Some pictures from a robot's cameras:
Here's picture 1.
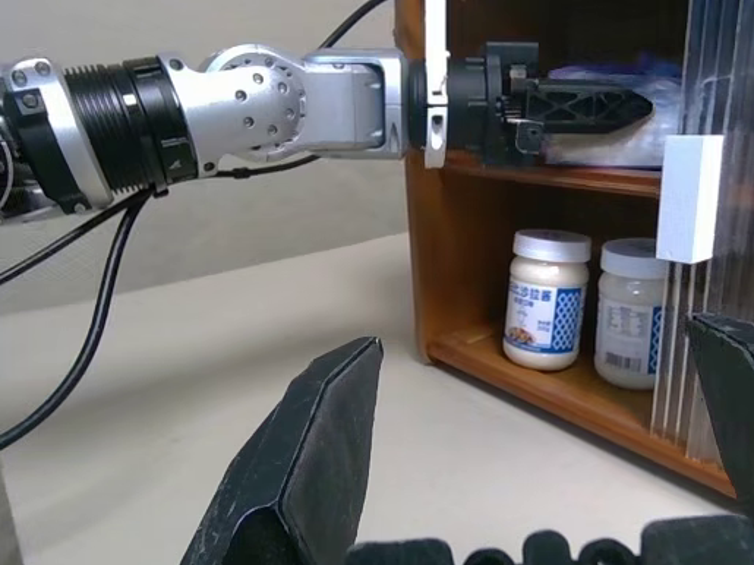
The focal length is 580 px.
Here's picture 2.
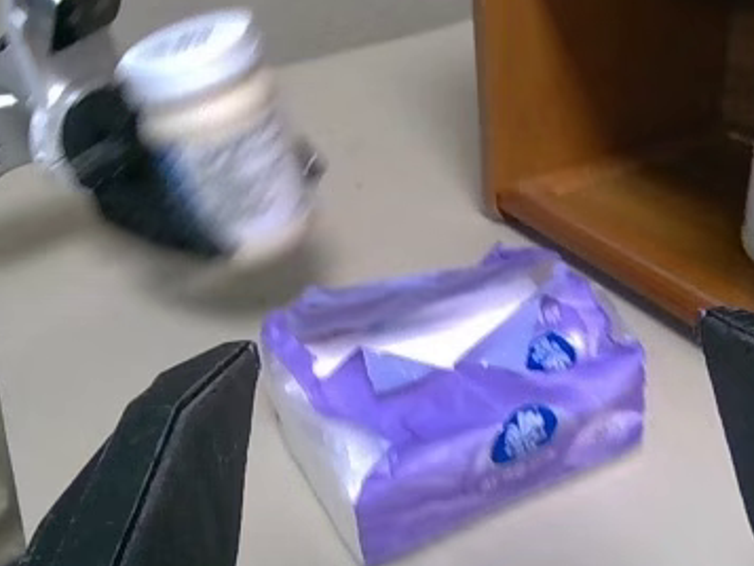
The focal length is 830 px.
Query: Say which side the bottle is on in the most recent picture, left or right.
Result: left
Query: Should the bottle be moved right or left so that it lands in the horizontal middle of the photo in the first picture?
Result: left
